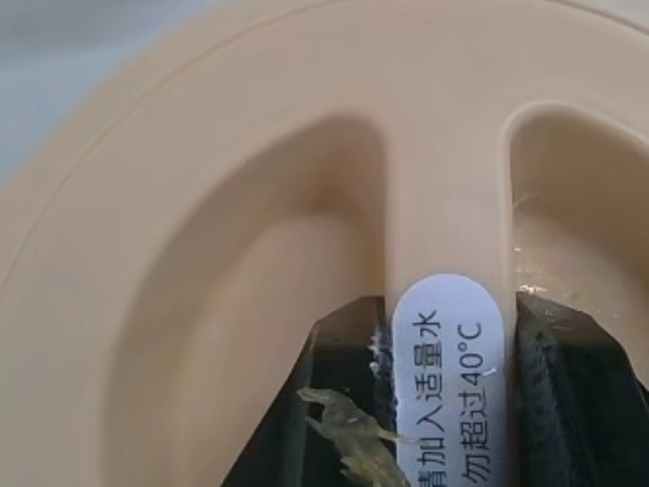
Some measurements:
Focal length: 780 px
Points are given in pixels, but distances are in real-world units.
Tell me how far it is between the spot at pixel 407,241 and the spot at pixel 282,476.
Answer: The distance is about 39 millimeters.
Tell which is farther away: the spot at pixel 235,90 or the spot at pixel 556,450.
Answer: The spot at pixel 235,90 is farther.
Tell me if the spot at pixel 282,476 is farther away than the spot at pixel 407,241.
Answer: no
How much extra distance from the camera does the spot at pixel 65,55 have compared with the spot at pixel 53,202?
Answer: I'd say 207 millimeters.
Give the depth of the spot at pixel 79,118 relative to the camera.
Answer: The camera is 111 millimeters from the spot at pixel 79,118.
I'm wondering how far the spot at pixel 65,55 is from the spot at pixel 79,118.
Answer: About 221 millimeters apart.
